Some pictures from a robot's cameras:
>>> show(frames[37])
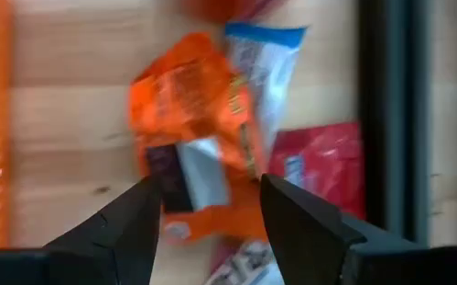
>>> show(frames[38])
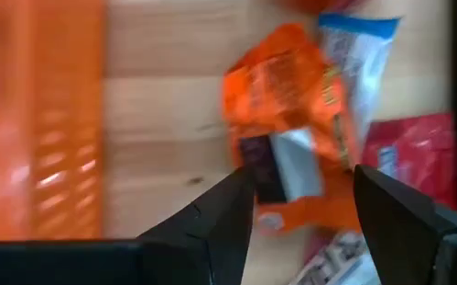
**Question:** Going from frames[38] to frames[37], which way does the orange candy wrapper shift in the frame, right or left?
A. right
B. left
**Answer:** B

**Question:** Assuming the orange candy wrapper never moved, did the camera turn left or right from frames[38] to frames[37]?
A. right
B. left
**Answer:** A

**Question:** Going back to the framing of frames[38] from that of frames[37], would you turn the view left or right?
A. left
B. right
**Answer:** A

